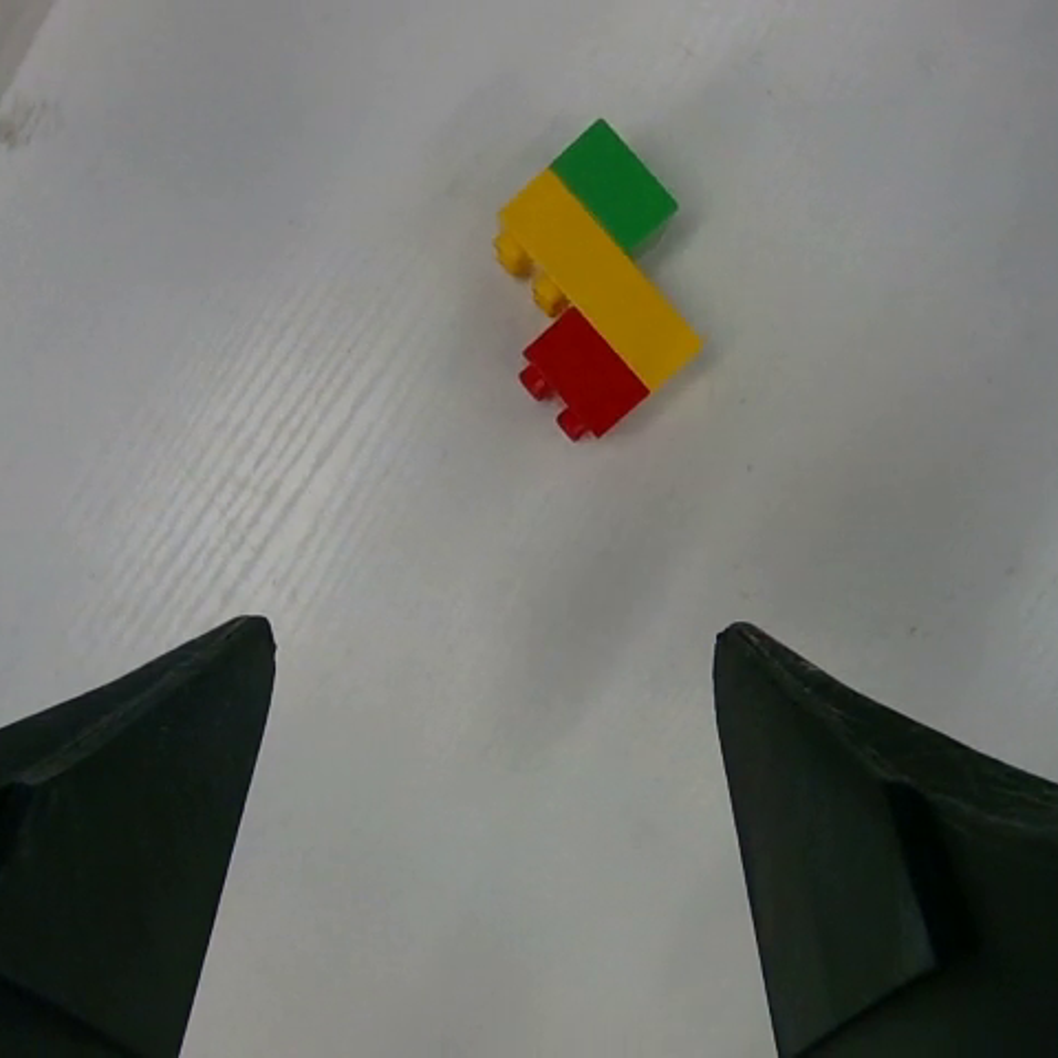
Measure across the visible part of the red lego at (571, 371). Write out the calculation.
Actual size: about 3.1 cm
Edges: (540, 336), (616, 422)
Size in pixels = sqrt((616 - 540)^2 + (422 - 336)^2) = 115 px
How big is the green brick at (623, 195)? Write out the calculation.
Actual size: about 3.2 cm
Edges: (575, 141), (656, 232)
Size in pixels = sqrt((656 - 575)^2 + (232 - 141)^2) = 122 px
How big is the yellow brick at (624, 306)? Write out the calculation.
Actual size: about 6.3 cm
Edges: (521, 194), (681, 367)
Size in pixels = sqrt((681 - 521)^2 + (367 - 194)^2) = 236 px
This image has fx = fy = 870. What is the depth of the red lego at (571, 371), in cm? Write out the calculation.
Depth = focal length * actual size / size in pixels = 870 * 3.1 / 115 = 23.5 cm
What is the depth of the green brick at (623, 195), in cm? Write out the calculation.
Depth = focal length * actual size / size in pixels = 870 * 3.2 / 122 = 22.8 cm
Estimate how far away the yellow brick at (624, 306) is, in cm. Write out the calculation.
Depth = focal length * actual size / size in pixels = 870 * 6.3 / 236 = 23.2 cm
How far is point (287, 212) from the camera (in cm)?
25.8
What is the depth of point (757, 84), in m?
0.25
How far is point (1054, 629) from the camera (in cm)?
26.7
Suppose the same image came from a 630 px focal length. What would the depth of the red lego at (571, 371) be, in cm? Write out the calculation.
Depth = focal length * actual size / size in pixels = 630 * 3.1 / 115 = 17.0 cm
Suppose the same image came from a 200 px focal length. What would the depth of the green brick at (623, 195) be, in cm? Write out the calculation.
Depth = focal length * actual size / size in pixels = 200 * 3.2 / 122 = 5.2 cm
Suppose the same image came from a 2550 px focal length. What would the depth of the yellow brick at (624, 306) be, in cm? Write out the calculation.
Depth = focal length * actual size / size in pixels = 2550 * 6.3 / 236 = 68.1 cm
